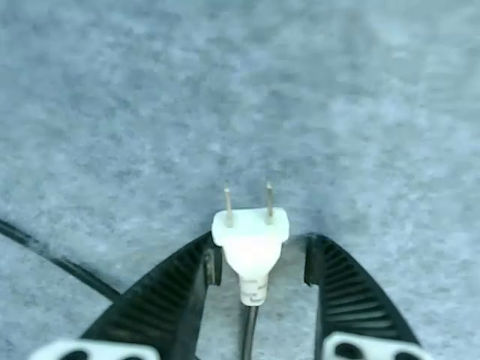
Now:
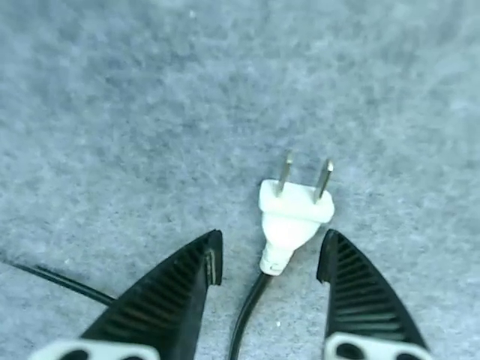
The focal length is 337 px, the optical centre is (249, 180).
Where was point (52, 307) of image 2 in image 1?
[39, 315]
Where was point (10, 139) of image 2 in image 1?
[69, 123]
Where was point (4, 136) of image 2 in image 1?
[63, 117]
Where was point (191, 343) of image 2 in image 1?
on the gripper
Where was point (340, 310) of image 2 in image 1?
on the gripper
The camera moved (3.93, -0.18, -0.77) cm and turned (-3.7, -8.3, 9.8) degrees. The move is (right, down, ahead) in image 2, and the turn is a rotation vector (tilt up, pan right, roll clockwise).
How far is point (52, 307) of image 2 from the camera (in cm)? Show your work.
Match in image 1: (39, 315)
Lens distortion: small
Corrected for the turn = (39, 315) rotated by (3.7, 8.3, -9.8) degrees = (127, 309)
Shift in x = 127 − 52 = 75 px
Pixels from centre = 127 − 249 = -122 px
Depth = (focal length × move right − pixels from centre × move ahead) / shift = (337 × 3.93 − (-122) × (-0.77)) / 75 = (1324.41 − 93.94) / 75 = 1230.47 / 75 = 16.4 cm
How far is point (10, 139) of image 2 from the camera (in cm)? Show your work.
Match in image 1: (69, 123)
Lens distortion: small
Corrected for the turn = (69, 123) rotated by (3.7, 8.3, -9.8) degrees = (118, 131)
Shift in x = 118 − 10 = 108 px
Pixels from centre = 118 − 249 = -131 px
Depth = (focal length × move right − pixels from centre × move ahead) / shift = (337 × 3.93 − (-131) × (-0.77)) / 108 = (1324.41 − 100.87) / 108 = 1223.54 / 108 = 11.3 cm
